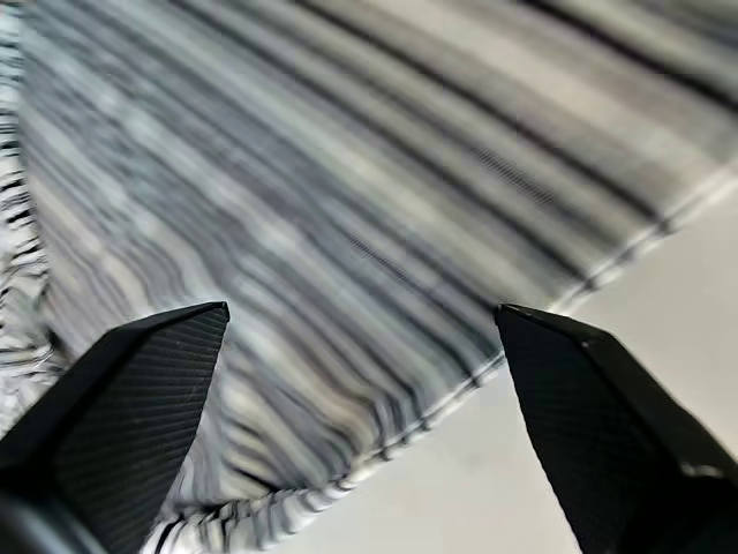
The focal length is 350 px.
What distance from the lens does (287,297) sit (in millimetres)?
134

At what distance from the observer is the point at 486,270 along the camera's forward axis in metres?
0.10

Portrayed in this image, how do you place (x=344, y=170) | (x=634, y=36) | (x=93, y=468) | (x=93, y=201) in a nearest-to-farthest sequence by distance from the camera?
(x=93, y=468), (x=634, y=36), (x=344, y=170), (x=93, y=201)

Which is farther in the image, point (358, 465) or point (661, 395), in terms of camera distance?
point (358, 465)

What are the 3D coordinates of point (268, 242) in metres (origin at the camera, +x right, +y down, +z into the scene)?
(-0.040, -0.021, 0.135)

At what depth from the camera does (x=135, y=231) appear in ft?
0.57

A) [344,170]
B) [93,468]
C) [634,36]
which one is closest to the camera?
[93,468]

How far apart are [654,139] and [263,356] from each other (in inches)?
5.56

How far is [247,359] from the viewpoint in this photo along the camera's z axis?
147 millimetres

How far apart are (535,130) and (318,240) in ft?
0.24

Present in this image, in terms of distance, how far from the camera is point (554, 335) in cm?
7.2

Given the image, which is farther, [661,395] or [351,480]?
[351,480]

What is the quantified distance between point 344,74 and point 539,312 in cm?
9.6

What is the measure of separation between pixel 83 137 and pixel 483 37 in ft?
0.63

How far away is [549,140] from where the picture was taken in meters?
0.09

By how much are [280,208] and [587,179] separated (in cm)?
9.8

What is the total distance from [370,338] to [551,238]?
0.209 feet

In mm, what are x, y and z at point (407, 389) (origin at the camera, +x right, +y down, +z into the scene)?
(12, 31, 116)

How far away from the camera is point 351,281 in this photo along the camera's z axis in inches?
4.78

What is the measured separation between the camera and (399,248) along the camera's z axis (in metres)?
0.11

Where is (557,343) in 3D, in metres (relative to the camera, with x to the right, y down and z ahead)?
(0.038, 0.010, 0.071)

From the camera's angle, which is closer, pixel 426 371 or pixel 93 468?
pixel 93 468

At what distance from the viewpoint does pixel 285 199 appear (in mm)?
129
